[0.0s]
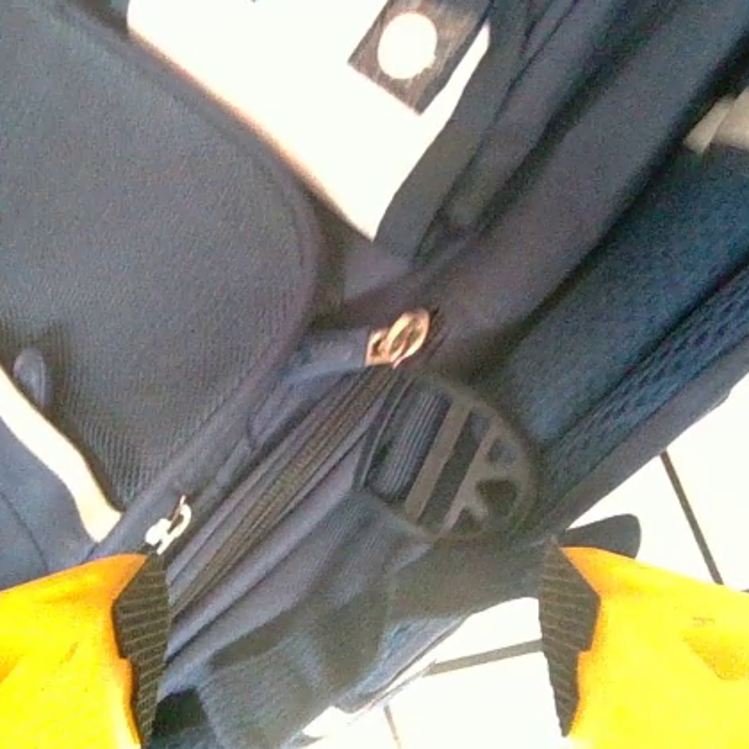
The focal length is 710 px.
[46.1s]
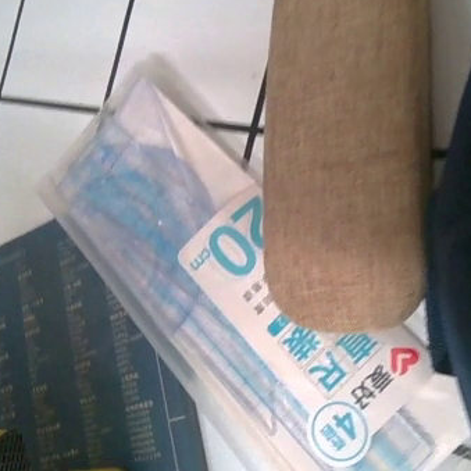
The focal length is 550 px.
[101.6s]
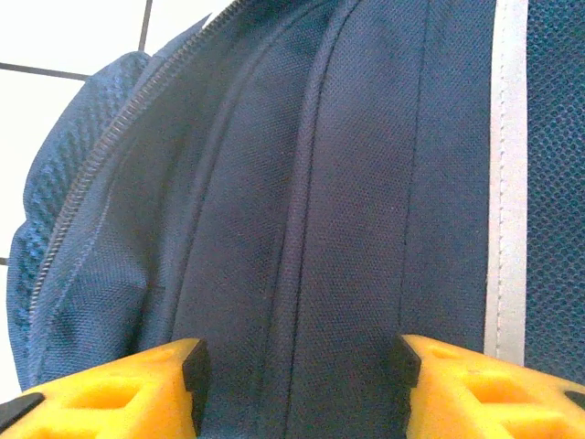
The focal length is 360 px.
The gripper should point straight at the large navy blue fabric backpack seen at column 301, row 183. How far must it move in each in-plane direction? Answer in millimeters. Correction is 0 mm right and 38 mm up.
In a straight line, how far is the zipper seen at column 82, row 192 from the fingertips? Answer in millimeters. The fingertips are 77 mm from the zipper seen at column 82, row 192.
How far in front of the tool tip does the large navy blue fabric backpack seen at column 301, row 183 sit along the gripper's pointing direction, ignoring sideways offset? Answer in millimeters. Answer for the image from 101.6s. Approximately 26 mm.
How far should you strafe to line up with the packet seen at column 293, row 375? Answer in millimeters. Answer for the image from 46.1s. Estimate: 3 mm right.
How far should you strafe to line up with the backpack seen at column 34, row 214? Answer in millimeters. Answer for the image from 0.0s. Best guess: 91 mm left.
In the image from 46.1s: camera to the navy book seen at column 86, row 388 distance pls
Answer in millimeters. Looks like 263 mm.
